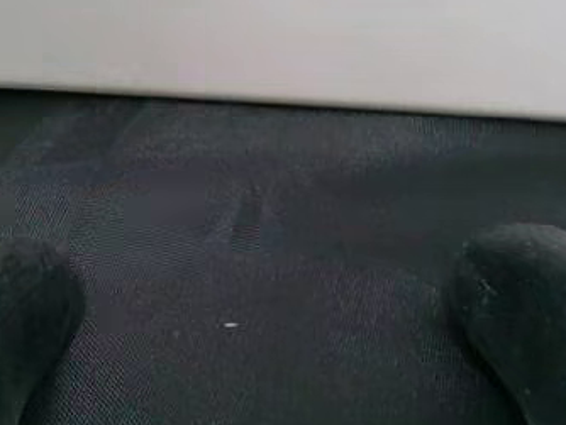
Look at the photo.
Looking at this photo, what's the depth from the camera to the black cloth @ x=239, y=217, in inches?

~4.5 inches

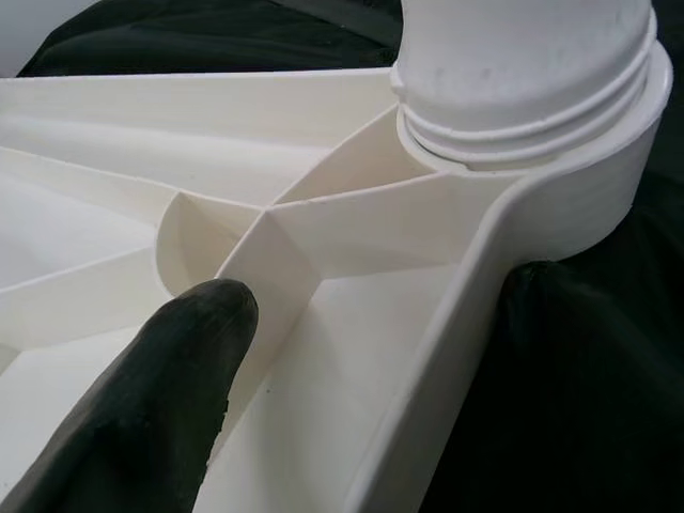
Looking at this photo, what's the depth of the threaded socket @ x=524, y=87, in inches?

~3.0 inches

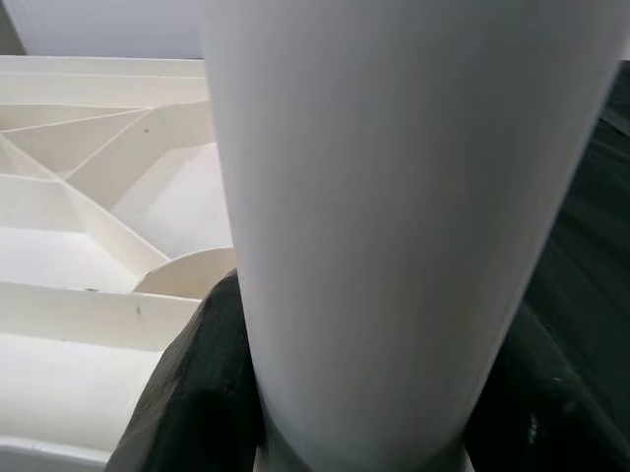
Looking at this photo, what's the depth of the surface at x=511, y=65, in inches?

~1.5 inches

